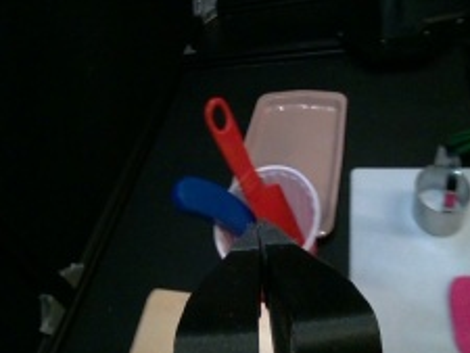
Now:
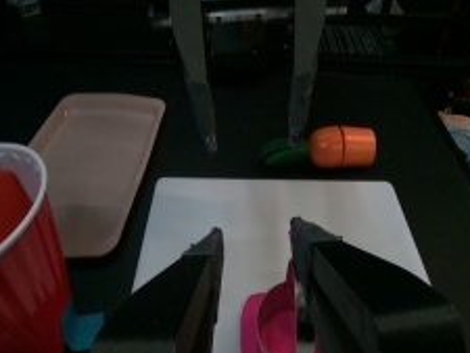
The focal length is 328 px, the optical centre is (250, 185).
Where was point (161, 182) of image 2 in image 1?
[356, 173]
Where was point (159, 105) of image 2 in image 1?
[340, 99]
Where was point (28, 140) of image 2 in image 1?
[243, 141]
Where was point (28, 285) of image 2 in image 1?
hidden
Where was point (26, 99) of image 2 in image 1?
[228, 101]
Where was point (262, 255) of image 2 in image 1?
[460, 242]
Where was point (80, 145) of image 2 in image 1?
[281, 140]
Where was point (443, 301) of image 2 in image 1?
on the gripper
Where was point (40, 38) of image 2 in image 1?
[224, 42]
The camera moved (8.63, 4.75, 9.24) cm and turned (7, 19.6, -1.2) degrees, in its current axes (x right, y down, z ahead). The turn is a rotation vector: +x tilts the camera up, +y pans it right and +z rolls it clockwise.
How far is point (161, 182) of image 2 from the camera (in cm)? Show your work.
Match in image 1: (356, 173)
Lens distortion: small
With the camera's turn undone = (356, 173) rotated by (-7, -19.6, 1.2) degrees = (240, 214)
Parallax in x = 240 − 161 = 79 px
Pixels from centre = 240 − 250 = -10 px
Depth = (focal length × move right − pixels from centre × move ahead) ÷ parallax = (328 × 8.63 − (-10) × 9.24) ÷ 79 = (2830.64 − (-92.4)) ÷ 79 = 2923.04 ÷ 79 = 37.0 cm
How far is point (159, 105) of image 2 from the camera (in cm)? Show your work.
Match in image 1: (340, 99)
Lens distortion: small, but non-square pixels can throw off triangulation
Depth by eye ≈ 45.3 cm
